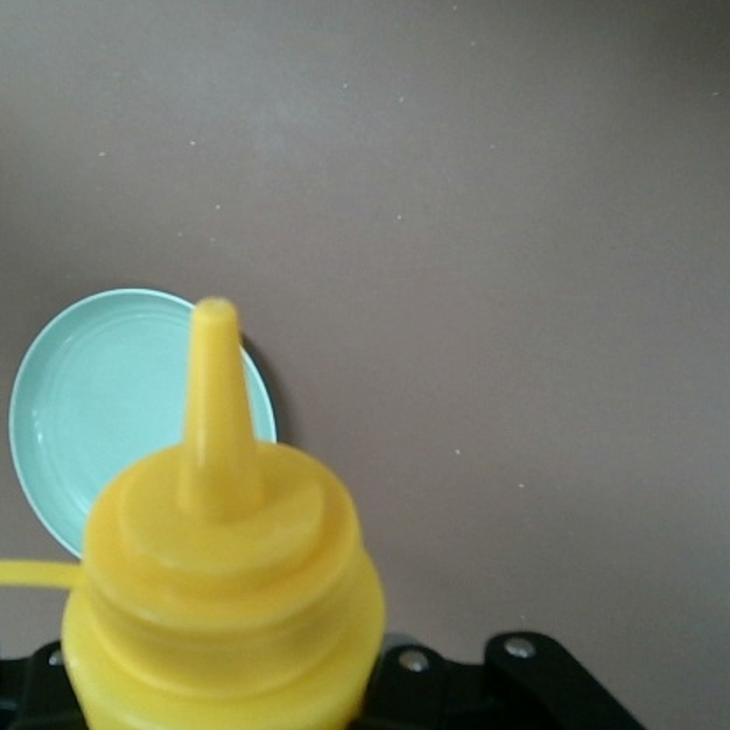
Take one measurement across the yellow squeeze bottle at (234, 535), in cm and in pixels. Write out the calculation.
Real size: about 4.3 cm
Opposite edges: (86, 535), (359, 535)
Apparent size = 359 - 86 = 273 px
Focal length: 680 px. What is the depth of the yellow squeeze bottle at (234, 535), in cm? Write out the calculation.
Distance = focal length * real size / apparent size = 680 * 4.3 / 273 = 10.7 cm
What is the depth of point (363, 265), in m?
0.430
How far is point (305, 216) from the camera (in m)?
0.438
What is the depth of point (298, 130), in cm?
43.5
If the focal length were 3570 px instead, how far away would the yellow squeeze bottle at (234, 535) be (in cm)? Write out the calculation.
Distance = focal length * real size / apparent size = 3570 * 4.3 / 273 = 56.2 cm
